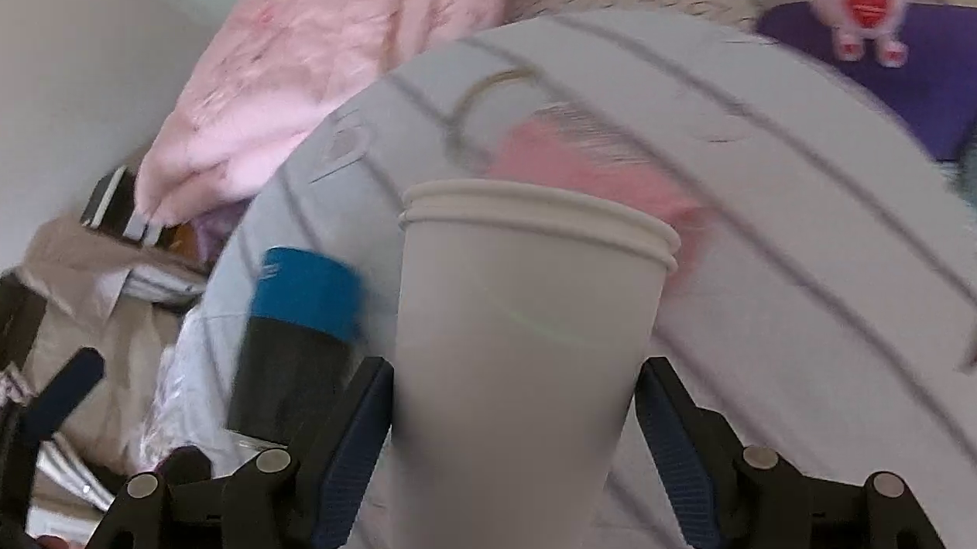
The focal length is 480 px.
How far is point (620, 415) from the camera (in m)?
0.102
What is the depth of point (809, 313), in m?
0.188
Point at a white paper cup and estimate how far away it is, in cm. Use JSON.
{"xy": [528, 304], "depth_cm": 8.9}
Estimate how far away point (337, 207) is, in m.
0.330
